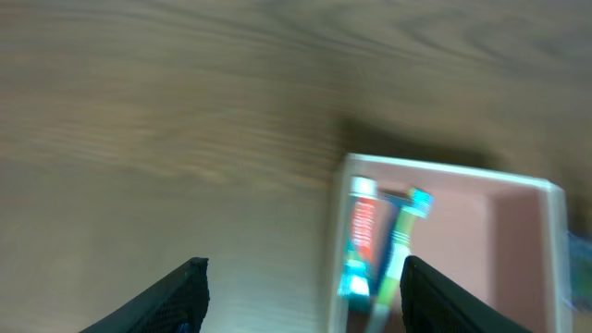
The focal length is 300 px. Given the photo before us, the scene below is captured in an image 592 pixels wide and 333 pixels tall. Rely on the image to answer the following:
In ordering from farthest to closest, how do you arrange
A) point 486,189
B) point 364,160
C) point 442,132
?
point 442,132 → point 486,189 → point 364,160

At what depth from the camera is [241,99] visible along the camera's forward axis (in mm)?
384

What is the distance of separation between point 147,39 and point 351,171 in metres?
0.323

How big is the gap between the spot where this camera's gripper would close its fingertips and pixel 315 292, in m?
0.265

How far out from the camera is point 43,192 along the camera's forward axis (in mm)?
350

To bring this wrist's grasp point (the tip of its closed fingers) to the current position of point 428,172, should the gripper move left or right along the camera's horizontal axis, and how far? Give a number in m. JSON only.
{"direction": "right", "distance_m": 0.131}

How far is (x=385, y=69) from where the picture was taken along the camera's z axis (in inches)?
15.77

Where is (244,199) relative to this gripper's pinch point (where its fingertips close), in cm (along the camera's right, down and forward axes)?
(-6.2, 0.4, 26.1)

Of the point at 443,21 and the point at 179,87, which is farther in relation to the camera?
the point at 443,21

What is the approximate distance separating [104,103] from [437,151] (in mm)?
425

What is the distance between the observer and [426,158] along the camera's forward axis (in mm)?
375

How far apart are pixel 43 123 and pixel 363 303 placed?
17.33 inches

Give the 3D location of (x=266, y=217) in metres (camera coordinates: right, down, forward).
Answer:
(-0.036, 0.059, 0.352)

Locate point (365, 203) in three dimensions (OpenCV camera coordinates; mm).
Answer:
(77, 41, 339)

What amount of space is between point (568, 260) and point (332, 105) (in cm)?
32.5

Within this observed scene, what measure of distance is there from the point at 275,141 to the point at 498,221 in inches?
10.88

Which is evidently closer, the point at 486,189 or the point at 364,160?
the point at 364,160

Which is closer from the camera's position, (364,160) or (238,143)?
(364,160)

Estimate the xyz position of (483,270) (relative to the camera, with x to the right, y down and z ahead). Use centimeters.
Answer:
(21.6, 12.0, 34.6)

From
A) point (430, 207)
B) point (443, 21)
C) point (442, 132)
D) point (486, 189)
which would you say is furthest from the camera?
point (443, 21)

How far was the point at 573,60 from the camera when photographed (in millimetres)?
415

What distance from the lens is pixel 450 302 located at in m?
0.066

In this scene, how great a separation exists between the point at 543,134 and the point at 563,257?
6.12 inches

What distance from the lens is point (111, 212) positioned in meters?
0.347

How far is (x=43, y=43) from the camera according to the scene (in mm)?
392

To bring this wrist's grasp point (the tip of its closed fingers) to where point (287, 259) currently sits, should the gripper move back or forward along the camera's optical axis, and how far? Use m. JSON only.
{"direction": "forward", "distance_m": 0.248}

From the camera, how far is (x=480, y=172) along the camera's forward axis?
0.924 feet
